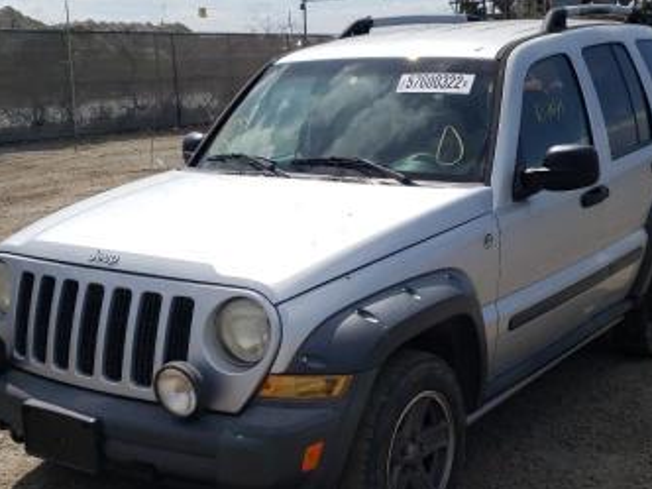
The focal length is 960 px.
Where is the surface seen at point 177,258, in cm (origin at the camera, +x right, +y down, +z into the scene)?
(-51, 5, 329)

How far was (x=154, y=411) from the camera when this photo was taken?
3.18 metres

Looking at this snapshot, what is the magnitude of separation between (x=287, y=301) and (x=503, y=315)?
127cm

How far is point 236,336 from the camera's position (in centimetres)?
313

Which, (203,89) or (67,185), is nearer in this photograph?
(67,185)

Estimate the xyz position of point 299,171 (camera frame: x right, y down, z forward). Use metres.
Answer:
(-0.12, -0.32, 4.24)

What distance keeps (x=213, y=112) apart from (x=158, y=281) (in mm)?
22974

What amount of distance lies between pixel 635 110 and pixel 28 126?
17.6m

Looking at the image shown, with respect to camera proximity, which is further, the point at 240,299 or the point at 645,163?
the point at 645,163

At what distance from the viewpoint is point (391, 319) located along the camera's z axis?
3256 mm

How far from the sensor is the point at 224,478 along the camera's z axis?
3.03 m

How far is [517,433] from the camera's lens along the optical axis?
4761mm

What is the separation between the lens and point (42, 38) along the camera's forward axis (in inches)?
835

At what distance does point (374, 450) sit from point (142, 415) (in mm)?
796

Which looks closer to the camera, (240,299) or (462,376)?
(240,299)

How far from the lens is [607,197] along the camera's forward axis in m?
4.86

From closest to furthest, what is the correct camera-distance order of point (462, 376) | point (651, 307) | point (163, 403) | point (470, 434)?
point (163, 403) → point (462, 376) → point (470, 434) → point (651, 307)

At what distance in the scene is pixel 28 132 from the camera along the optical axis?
2088cm

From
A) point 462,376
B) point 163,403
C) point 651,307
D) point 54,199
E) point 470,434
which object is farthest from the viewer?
point 54,199

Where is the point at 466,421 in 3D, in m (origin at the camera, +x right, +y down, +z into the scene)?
(0.56, 0.70, 3.77)

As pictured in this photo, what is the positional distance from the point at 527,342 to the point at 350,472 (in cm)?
137

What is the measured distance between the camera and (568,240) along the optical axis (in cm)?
452

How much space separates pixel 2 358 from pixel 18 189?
10.6m
